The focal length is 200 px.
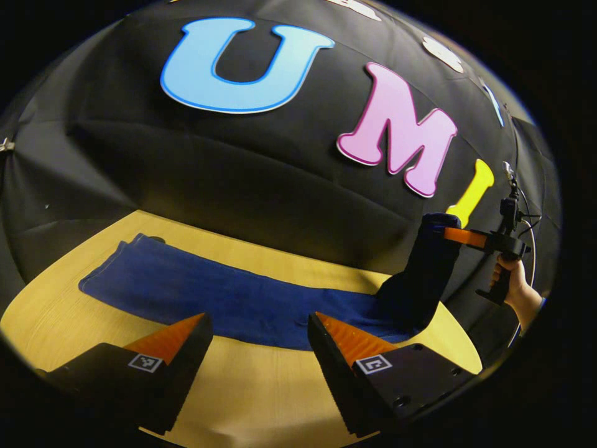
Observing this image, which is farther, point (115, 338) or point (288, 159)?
point (288, 159)

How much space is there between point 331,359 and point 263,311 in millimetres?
271

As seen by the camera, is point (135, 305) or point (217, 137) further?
point (217, 137)

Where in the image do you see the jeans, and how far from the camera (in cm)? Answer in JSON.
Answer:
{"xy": [214, 292], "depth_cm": 31.7}

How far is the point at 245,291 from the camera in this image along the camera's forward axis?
357 millimetres

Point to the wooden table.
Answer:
(251, 386)

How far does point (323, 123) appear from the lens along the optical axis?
0.356 meters

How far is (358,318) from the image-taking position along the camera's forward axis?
0.385 meters

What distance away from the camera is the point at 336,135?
37.4 cm

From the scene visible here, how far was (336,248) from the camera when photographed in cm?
57.1

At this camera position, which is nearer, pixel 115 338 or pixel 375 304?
pixel 115 338

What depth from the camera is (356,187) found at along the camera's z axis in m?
0.451

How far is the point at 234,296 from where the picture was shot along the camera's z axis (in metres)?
0.331

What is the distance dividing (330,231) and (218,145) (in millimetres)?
365

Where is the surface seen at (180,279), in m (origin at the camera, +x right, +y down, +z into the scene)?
(-0.216, 0.118, 0.308)

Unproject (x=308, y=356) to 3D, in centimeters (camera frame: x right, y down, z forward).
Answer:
(2.8, 24.9, 26.3)

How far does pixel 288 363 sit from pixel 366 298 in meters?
0.310

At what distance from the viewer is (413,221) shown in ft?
1.725

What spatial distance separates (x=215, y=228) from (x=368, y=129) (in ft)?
1.536
